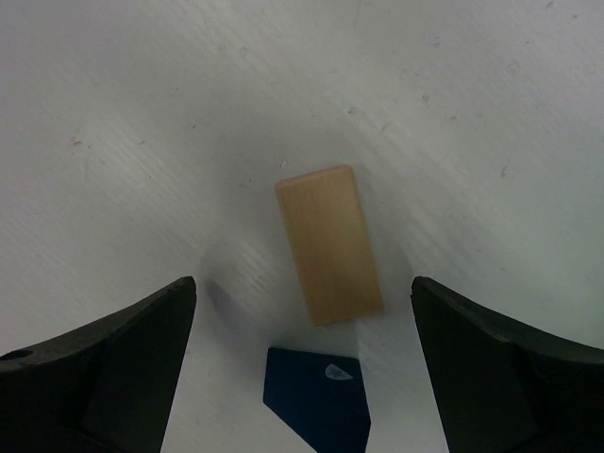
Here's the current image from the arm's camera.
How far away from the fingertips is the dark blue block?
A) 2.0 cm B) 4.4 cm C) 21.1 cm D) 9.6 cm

B

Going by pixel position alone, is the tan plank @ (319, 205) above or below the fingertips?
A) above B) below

A

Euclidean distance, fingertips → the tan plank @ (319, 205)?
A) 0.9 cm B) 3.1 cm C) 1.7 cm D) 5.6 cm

B

